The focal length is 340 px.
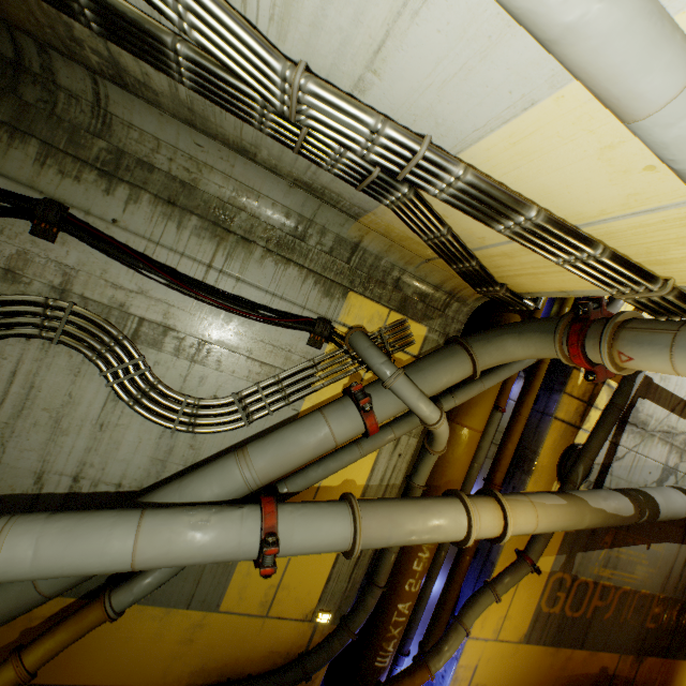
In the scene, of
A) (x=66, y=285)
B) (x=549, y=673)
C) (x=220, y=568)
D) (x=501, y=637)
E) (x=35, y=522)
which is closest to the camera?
(x=35, y=522)

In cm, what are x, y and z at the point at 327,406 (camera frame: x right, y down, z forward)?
(-18, 75, 404)

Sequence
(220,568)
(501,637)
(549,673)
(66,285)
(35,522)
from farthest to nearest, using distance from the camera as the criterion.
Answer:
(549,673) > (501,637) > (220,568) > (66,285) > (35,522)

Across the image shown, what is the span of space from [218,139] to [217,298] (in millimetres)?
1615

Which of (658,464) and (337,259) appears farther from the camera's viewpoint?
(658,464)

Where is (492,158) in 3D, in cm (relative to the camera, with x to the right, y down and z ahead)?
(94, -117, 216)

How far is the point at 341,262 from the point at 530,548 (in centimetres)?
554

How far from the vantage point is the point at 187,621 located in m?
4.30

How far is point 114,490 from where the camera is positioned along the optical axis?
3.88 m

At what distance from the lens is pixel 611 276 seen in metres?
2.66

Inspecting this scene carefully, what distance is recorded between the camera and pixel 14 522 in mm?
2748

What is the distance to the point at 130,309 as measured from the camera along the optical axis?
3.75 m

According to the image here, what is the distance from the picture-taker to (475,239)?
3312mm

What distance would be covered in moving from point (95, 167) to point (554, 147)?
410 centimetres

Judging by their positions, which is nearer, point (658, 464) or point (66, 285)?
point (66, 285)

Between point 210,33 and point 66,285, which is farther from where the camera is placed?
point 66,285

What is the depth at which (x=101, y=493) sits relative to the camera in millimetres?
3846

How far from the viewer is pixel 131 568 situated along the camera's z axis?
2.92m

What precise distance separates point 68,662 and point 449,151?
646cm

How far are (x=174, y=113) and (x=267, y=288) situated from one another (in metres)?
1.91

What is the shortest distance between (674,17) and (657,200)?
1.09 meters

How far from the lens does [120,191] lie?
142 inches

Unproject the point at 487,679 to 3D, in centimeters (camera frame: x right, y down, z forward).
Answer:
(256, 598, 610)
